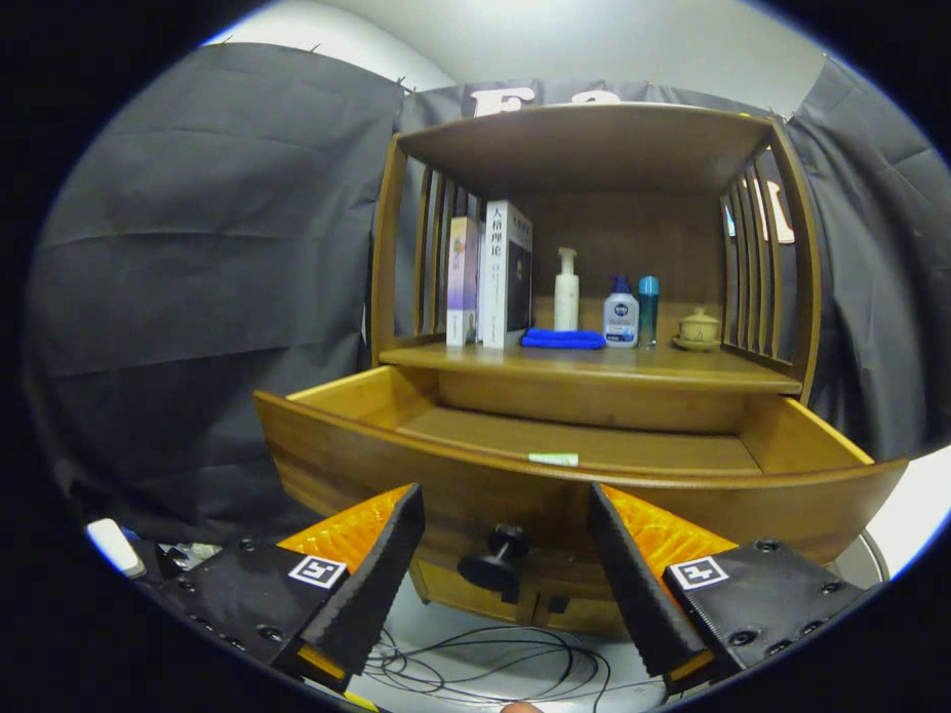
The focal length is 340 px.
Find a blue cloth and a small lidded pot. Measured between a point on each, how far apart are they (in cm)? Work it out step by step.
Blue cloth: pixel (562, 338), depth: about 53.6 cm
Small lidded pot: pixel (699, 329), depth: about 50.9 cm
Difference in the image plane: about 23.6 cm
Depth difference = 53.6 - 50.9 = 2.7 cm
Straight-line distance = sqrt(difference in the image plane^2 + depth difference^2) = sqrt(23.6^2 + 2.7^2) = 23.8 cm
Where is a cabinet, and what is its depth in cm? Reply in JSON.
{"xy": [589, 283], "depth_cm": 66.7}
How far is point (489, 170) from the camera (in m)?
0.535
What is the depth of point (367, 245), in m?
0.944
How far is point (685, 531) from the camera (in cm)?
9.3
